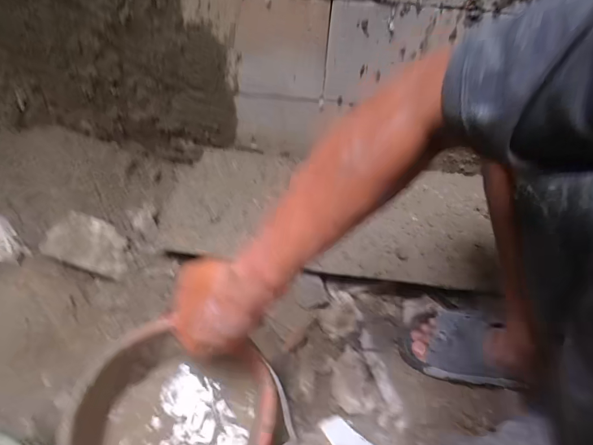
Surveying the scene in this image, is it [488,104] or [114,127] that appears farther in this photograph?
[114,127]

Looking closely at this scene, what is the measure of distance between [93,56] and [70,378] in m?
0.647

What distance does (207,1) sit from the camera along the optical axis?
64.8 cm

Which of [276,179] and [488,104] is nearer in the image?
[488,104]

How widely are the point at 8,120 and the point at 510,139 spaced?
1.178 metres

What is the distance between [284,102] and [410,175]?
1.696ft

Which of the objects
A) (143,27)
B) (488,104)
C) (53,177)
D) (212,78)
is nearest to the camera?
(488,104)

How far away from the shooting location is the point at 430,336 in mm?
644

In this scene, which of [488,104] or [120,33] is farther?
[120,33]

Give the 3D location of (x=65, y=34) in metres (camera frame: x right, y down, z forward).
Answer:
(-0.486, -0.395, 0.748)

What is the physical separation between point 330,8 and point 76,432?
0.741 m

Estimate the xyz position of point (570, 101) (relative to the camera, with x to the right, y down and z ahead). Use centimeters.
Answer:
(16.7, -7.4, 21.7)

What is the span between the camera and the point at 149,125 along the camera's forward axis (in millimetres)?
893

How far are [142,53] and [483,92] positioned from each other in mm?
729

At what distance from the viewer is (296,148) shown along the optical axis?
877mm

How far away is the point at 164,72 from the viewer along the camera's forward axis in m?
0.781

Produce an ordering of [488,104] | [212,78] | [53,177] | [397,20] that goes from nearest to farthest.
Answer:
[488,104], [397,20], [212,78], [53,177]

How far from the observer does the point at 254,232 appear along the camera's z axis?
767 mm

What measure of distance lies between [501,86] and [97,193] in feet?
2.936

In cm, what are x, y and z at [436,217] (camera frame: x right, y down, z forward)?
(31.3, -1.1, 79.7)

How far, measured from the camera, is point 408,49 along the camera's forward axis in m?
0.670

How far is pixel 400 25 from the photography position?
0.629 meters

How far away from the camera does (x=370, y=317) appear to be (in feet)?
2.305
